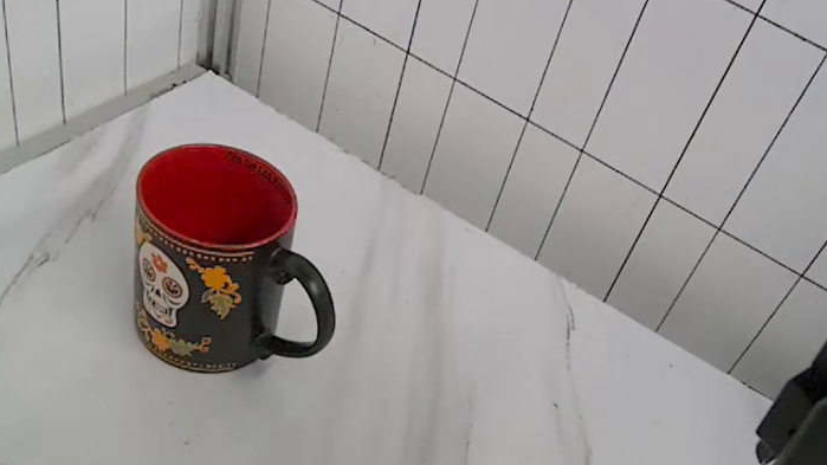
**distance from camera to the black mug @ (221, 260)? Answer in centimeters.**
48.4 cm

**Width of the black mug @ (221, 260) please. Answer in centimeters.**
10.2 cm

